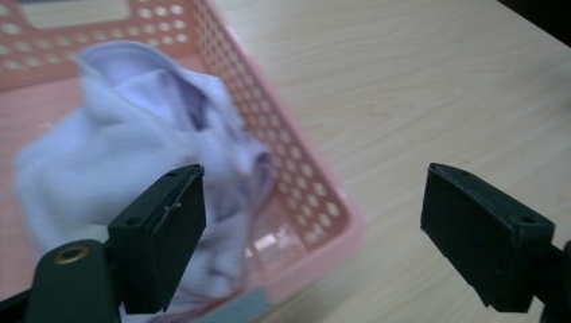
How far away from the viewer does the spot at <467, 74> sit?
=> 16.0 in
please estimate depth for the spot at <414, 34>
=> 17.6 in
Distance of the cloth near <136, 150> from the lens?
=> 6.5 in
